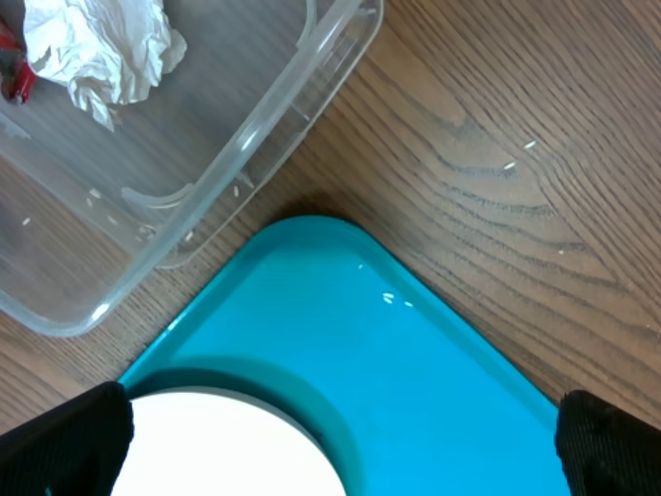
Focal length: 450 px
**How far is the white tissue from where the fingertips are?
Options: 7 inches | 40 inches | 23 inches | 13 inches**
7 inches

